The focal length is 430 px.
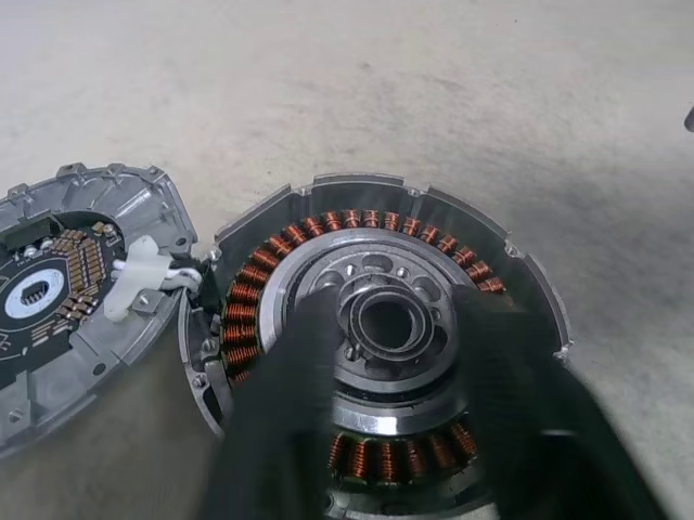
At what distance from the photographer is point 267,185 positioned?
0.167m

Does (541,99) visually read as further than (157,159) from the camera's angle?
Yes

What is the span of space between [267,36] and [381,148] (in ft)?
0.377

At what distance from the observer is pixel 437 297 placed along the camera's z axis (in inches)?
4.30

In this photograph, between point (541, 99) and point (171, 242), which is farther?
point (541, 99)

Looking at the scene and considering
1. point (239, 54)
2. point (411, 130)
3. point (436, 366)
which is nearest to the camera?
point (436, 366)

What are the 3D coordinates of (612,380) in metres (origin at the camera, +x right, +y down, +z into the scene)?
(0.080, 0.036, 0.128)

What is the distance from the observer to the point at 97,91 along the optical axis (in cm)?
19.6

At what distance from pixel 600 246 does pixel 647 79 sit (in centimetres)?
16.0

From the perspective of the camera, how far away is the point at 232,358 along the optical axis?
98 mm

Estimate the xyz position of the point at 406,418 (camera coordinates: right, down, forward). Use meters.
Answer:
(0.013, 0.034, 0.092)

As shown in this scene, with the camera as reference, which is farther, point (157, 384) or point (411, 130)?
point (411, 130)

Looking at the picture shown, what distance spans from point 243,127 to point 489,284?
0.423ft

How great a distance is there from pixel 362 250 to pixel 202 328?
0.046m

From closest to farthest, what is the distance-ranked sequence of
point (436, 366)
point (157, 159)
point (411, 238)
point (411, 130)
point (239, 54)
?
point (436, 366)
point (411, 238)
point (157, 159)
point (411, 130)
point (239, 54)

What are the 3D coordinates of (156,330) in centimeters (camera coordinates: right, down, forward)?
(-4.2, 1.5, 9.5)

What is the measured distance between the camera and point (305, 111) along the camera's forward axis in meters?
0.201

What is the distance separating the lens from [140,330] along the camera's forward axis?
0.094m

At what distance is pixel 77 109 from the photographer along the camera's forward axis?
7.34 inches

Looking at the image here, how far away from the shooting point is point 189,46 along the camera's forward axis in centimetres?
23.0

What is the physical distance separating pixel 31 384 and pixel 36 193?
74 millimetres

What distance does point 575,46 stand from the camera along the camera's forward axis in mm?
274

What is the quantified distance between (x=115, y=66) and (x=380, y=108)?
0.437 ft
